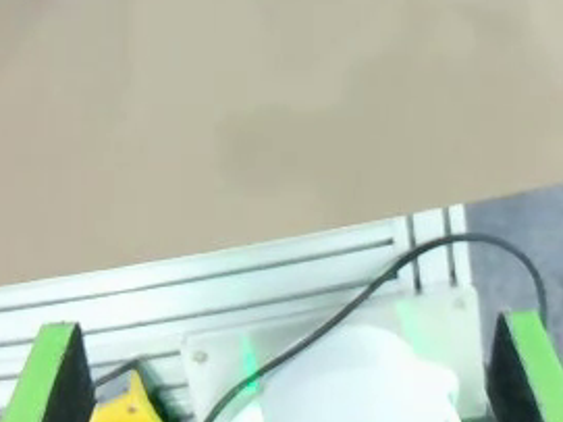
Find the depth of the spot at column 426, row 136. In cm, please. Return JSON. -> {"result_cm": 43.3}
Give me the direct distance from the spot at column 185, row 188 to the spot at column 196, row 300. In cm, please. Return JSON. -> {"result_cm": 17.7}
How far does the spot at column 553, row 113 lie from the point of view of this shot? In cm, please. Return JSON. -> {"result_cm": 43.8}
